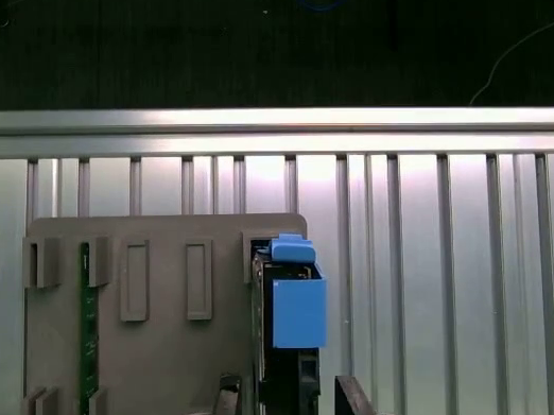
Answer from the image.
From this vantage point, how far off is pixel (218, 342)? Measure in millimetres. A rough figure will do. Number only.
Answer:
305
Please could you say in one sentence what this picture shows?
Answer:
The picture shows a robot's gripper near a dark object with blue parts, beside a grey slotted holder on a ridged metal surface.
I'd like to know which is nearer the camera: pixel (356, 125) or the thin green circuit board seen at (85, 323).
Answer:
thin green circuit board seen at (85, 323)
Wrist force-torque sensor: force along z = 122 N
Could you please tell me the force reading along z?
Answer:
The force along z reads 122 N.
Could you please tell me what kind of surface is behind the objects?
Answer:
A ridged, silvery metal surface.
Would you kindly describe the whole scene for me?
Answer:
A grey plate with raised slots rests against a ridged silver surface, with a thin green board standing in one of its slots. Near the plate's right edge is a dark, narrow object with bright blue parts, just above what look like the gripper's fingers. The area along the top of the view is very dark.
